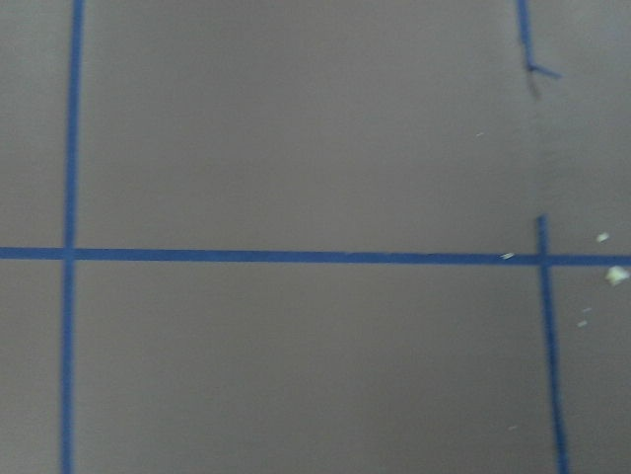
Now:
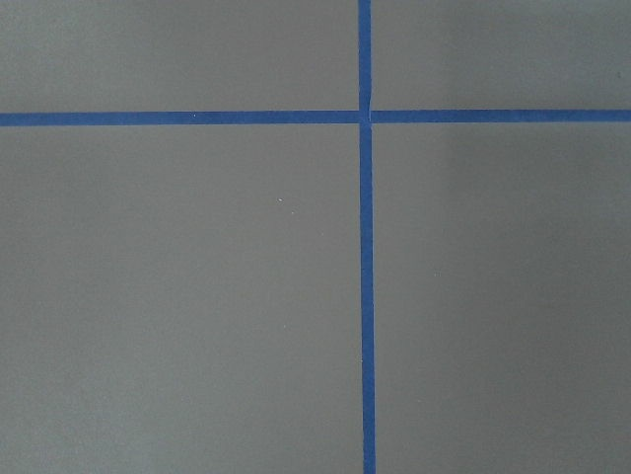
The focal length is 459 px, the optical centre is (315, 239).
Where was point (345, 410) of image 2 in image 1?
out of view
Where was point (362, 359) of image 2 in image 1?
out of view
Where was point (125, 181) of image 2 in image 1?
out of view
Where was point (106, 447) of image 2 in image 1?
out of view
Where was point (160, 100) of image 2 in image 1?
out of view
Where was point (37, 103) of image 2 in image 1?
out of view
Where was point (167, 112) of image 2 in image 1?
out of view
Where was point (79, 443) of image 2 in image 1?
out of view
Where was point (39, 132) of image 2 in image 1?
out of view
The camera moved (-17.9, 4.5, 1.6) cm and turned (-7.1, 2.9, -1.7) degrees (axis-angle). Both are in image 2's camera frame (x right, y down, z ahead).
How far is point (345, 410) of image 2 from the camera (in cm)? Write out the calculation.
Same point in image 1: out of view, so can't triangulate
Estimated depth: about 36.5 cm
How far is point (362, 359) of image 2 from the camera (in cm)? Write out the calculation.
Same point in image 1: out of view, so can't triangulate
Estimated depth: about 36.3 cm
